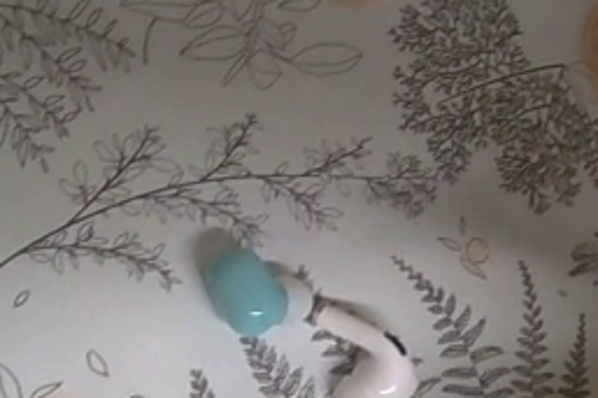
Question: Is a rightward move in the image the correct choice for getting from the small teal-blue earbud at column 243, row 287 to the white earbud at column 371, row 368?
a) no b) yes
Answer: b

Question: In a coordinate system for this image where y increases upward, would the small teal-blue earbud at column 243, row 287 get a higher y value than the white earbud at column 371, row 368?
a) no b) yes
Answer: b

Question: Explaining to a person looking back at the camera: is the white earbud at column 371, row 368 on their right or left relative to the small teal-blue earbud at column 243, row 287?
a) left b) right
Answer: a

